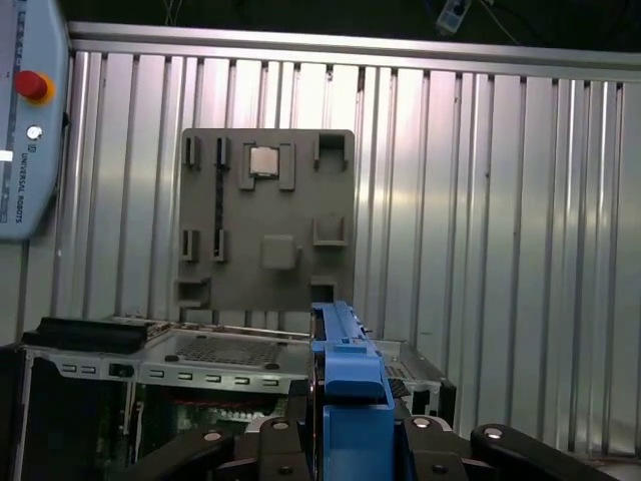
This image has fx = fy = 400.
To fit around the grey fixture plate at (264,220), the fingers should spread 21.0 cm.
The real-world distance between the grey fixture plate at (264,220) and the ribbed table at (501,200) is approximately 28.9 cm.
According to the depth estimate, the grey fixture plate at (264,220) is 47.4 cm from the camera.
